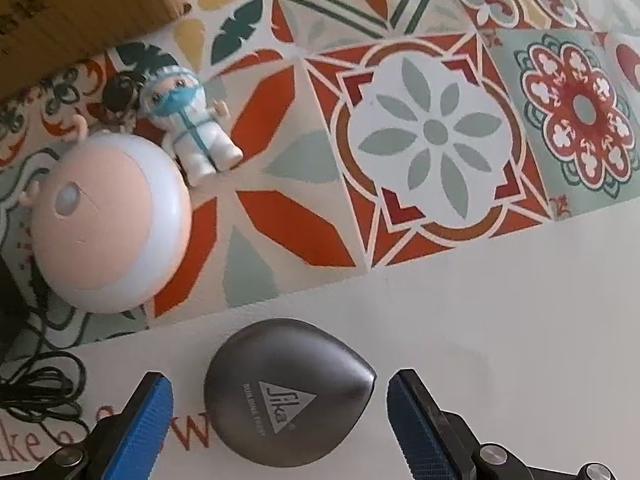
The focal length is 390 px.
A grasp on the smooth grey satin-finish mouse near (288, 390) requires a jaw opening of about 5.3 cm.
